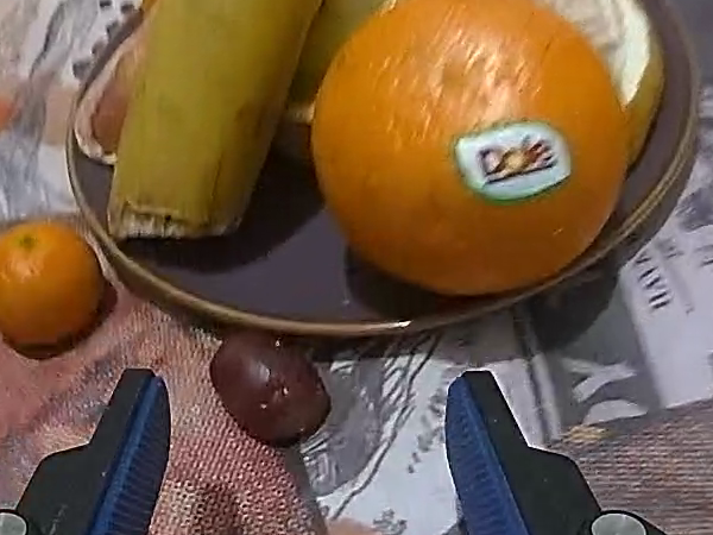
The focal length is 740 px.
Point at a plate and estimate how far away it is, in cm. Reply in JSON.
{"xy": [286, 276], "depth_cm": 18.3}
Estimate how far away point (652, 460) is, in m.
0.134
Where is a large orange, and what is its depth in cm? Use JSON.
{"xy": [472, 126], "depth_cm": 12.8}
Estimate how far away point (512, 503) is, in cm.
8.5
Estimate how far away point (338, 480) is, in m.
0.146
